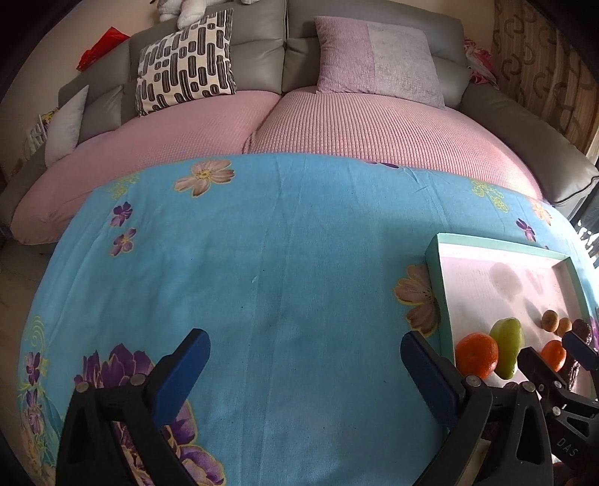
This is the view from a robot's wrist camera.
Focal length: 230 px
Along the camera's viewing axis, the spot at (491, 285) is 0.184 meters out.
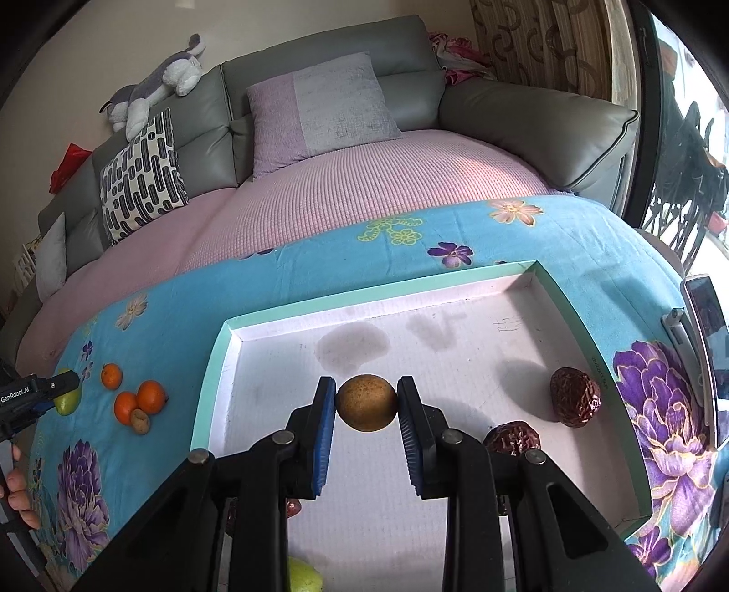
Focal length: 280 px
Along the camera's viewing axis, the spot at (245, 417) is 0.201 meters out.
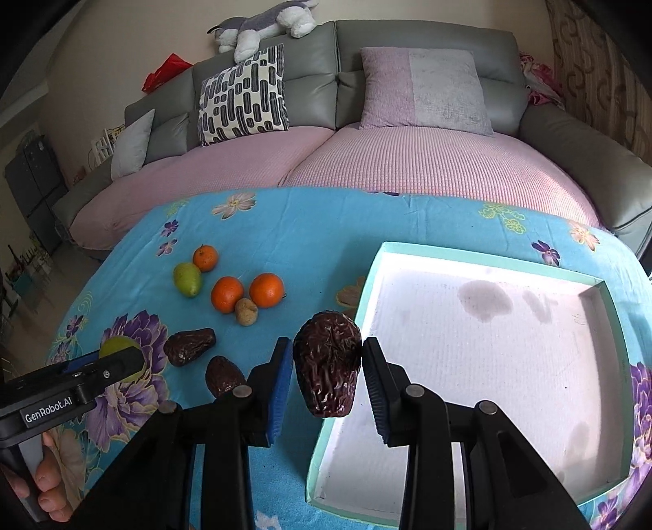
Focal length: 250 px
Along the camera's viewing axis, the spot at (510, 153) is 0.420 meters out.
